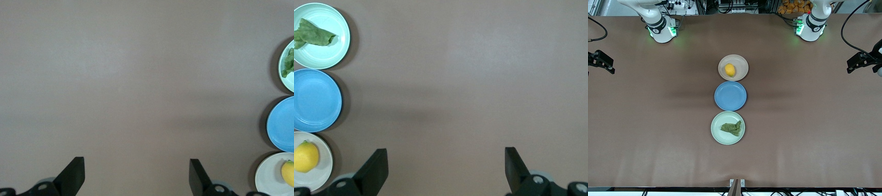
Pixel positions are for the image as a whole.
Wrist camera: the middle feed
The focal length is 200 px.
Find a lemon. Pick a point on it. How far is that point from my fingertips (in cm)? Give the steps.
Where the fingertips would meet: pixel (446, 150), depth ≈ 16.4 cm
Lemon: pixel (305, 157), depth ≈ 58.8 cm
Forward = object depth - fingertip depth = 58.8 - 16.4 = 42.4 cm
Right of the fingertips ≈ -44.9 cm
Down from the fingertips ≈ 17.6 cm
Straight-line distance = √(forward² + right² + down²) = √(42.4² + (-44.9)² + 17.6²) = 64.2 cm
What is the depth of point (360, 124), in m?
0.635
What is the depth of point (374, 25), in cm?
61.7
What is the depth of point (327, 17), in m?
0.606
